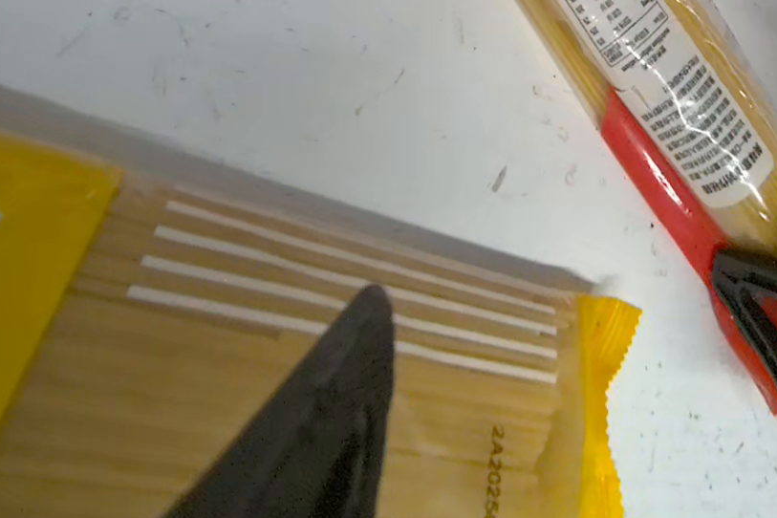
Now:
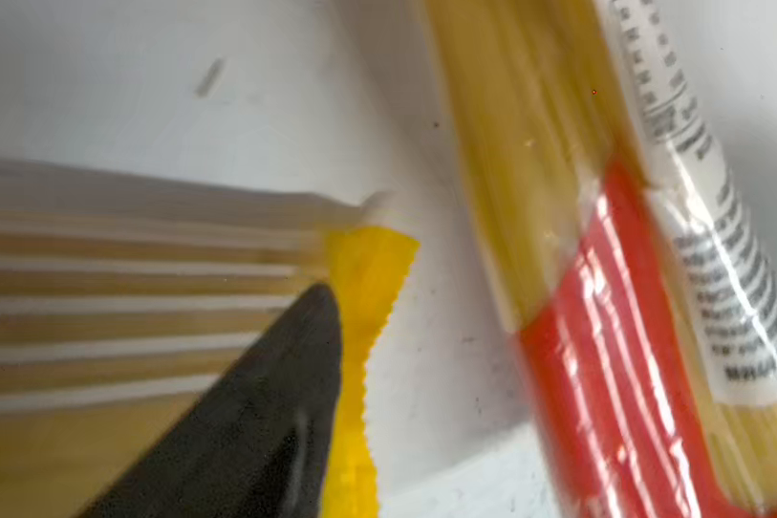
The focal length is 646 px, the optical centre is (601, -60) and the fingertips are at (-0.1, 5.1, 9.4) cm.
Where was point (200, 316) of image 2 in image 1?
[499, 326]
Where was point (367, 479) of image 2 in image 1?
[612, 487]
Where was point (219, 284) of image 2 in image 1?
[510, 309]
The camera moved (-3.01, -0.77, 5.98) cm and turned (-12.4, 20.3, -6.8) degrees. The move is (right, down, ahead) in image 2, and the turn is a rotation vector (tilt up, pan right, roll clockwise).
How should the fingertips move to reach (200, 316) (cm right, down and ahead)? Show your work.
In image 1: (499, 326)
Lens distortion: small, but non-square pixels can throw off triangulation
Estimated depth ≈ 11.3 cm
Right of the camera ≈ -7.0 cm
Down from the camera ≈ 6.2 cm
Offset = (right, down, depth) − fingertips = (-7.0, 6.2, 11.3) − (-0.1, 5.1, 9.4) = (-6.9, 1.1, 1.9) cm
If I closed now, would that point be between the fingertips? no
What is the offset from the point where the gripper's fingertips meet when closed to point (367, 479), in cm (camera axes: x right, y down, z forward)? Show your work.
In image 1: (612, 487)
Lens distortion: small
With the camera's turn undone = (612, 487) rotated by (12.4, -20.3, 6.8) degrees = (336, 294)
Disparity in y = 294 − 479 = -185 px
Pixels from centre = 294 − (-60) = 354 px
Depth = (focal length × move down − pixels from centre × move ahead) / disparity = (646 × (-0.77) − 354 × 5.98) / (-185) = (-497.42 − 2116.92) / (-185) = -2614.34 / (-185) = 14.1 cm
Right of the camera ≈ -5.1 cm
Down from the camera ≈ 11.0 cm
Offset = (right, down, depth) − fingertips = (-5.1, 11.0, 14.1) − (-0.1, 5.1, 9.4) = (-5.0, 5.9, 4.7) cm
If I closed now, would that point be between the fingertips? no
